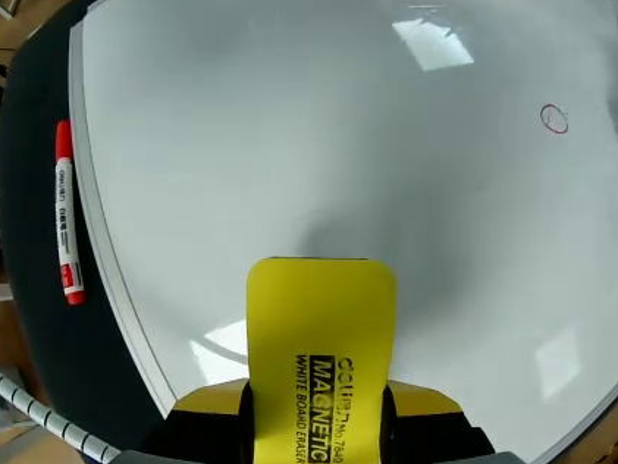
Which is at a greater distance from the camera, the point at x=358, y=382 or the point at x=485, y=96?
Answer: the point at x=485, y=96
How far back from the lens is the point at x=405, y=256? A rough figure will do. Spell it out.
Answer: one hundred seventy-one millimetres
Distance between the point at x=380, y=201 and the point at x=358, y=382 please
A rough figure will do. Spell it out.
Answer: one hundred eleven millimetres
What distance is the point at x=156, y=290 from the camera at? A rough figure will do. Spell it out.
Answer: one hundred seventy-one millimetres
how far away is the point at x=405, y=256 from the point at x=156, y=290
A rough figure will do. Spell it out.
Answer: one hundred fifty-one millimetres
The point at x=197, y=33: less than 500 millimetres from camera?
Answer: yep
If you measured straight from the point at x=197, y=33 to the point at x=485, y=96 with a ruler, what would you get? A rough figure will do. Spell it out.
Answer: two hundred nineteen millimetres
